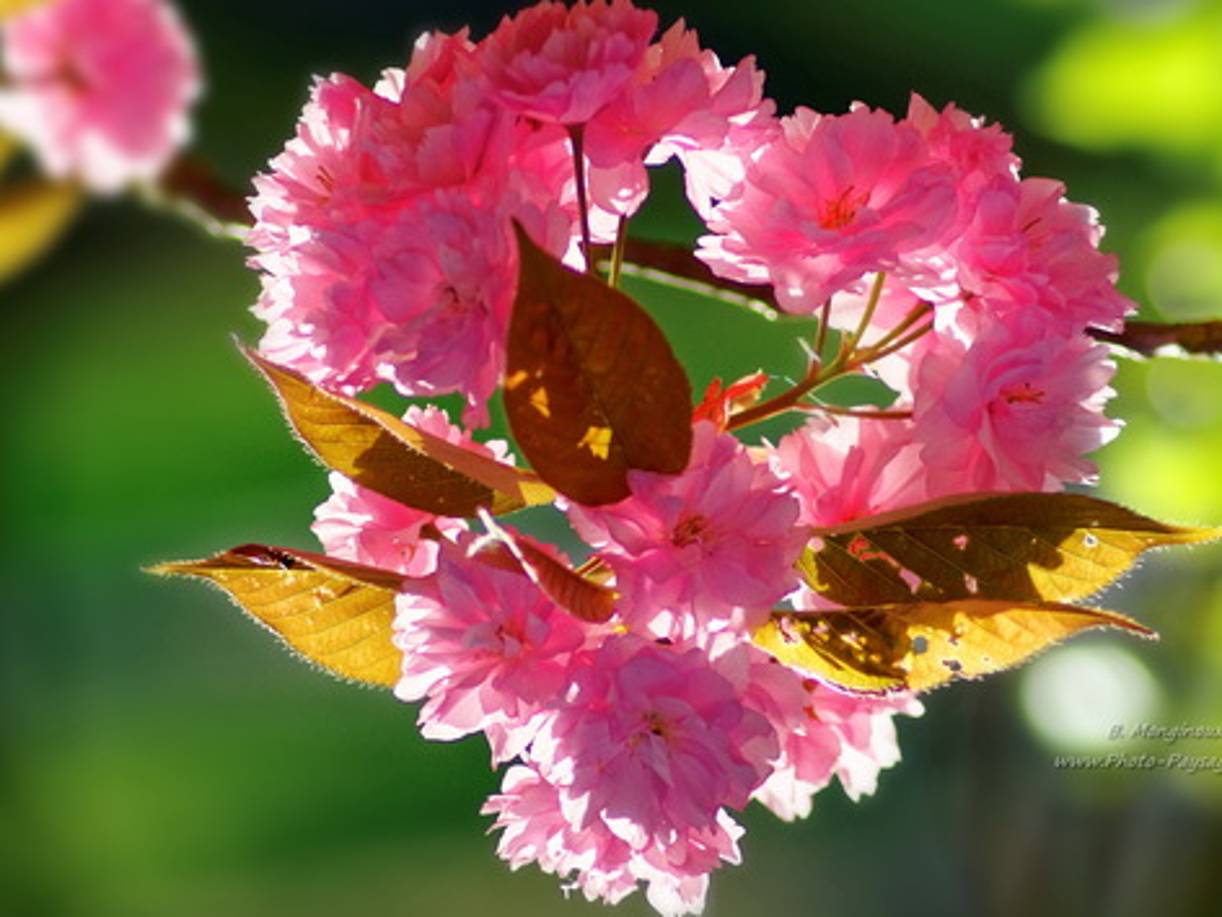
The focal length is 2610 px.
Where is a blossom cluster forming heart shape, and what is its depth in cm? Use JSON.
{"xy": [723, 511], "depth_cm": 47.0}
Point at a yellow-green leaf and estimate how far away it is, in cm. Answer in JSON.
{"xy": [987, 547], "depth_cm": 49.2}
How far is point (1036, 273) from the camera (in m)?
0.492
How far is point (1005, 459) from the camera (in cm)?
49.3
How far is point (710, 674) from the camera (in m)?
0.468
